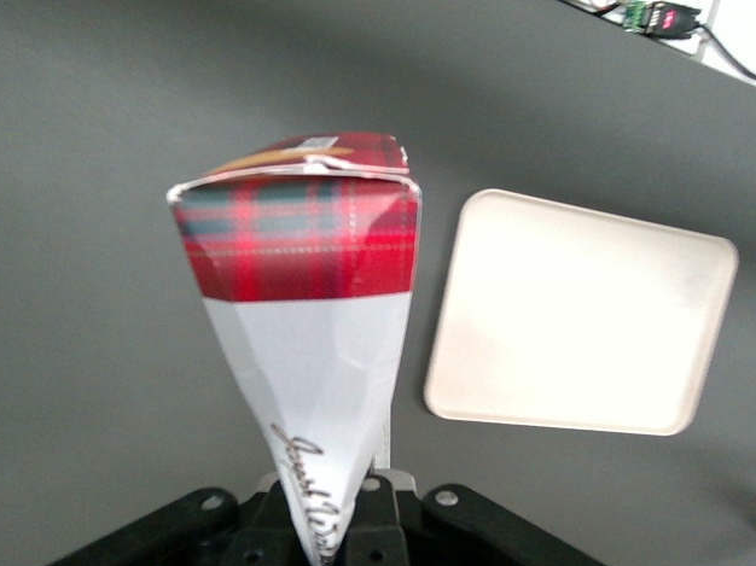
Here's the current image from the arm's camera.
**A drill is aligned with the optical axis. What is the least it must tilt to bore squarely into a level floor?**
approximately 15°

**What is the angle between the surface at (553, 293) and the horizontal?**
approximately 1°

